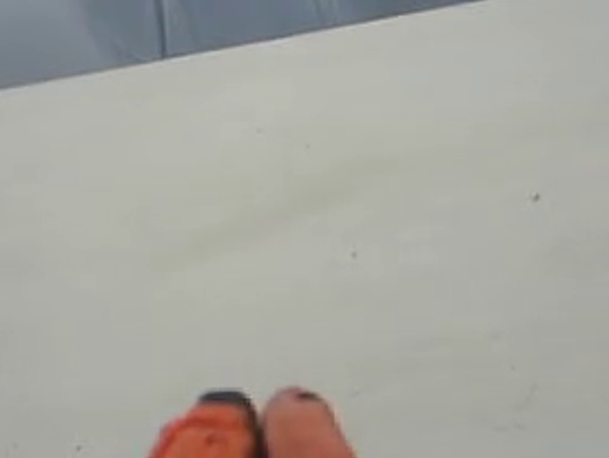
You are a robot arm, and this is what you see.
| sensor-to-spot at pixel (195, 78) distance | 26.6 inches |
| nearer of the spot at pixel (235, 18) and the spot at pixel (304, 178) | the spot at pixel (304, 178) |
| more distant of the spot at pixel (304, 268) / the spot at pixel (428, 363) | the spot at pixel (304, 268) |
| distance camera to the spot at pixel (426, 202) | 19.9 inches |
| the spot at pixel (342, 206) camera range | 20.3 inches |
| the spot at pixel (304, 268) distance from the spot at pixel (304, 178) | 3.1 inches |
